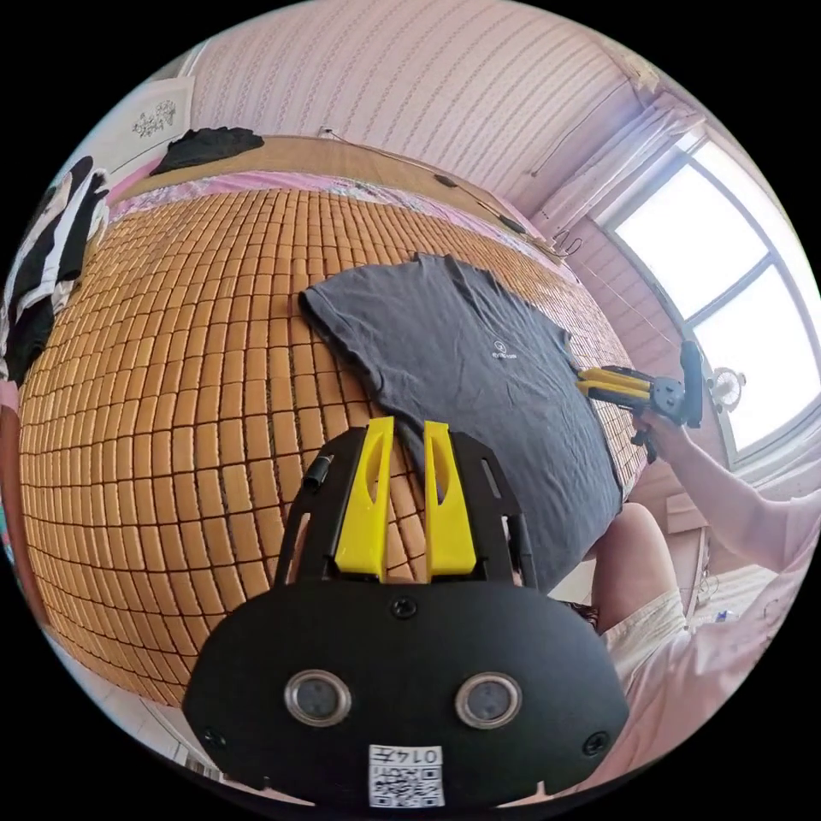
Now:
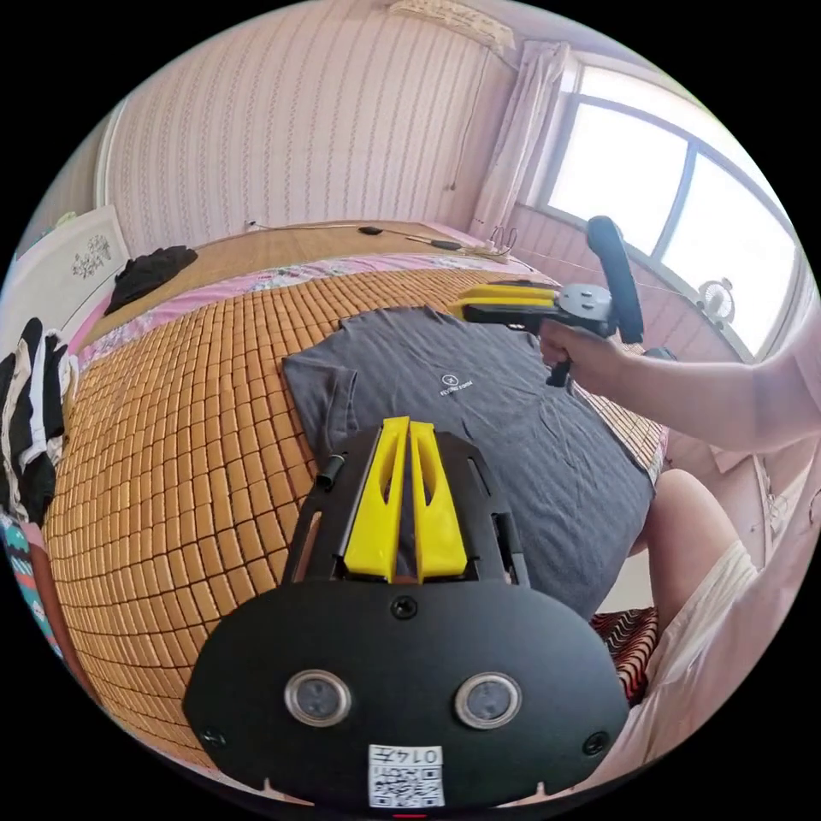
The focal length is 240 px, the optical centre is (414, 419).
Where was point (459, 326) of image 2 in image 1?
[515, 306]
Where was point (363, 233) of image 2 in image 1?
[438, 181]
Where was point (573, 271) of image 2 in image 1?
[612, 298]
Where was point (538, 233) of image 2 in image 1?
[595, 250]
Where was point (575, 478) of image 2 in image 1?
[575, 466]
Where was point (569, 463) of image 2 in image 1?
[574, 453]
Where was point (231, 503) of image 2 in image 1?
[291, 386]
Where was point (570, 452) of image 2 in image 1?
[576, 445]
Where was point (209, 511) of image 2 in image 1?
[263, 390]
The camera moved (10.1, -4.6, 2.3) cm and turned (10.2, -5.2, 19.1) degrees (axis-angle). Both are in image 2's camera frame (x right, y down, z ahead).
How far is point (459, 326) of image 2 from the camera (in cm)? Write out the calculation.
In image 1: (515, 306)
Lens distortion: too large to triangulate
Depth by eye ≈ 50.7 cm
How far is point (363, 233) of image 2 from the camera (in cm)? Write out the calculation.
In image 1: (438, 181)
Lens distortion: too large to triangulate
Depth by eye ≈ 101.5 cm
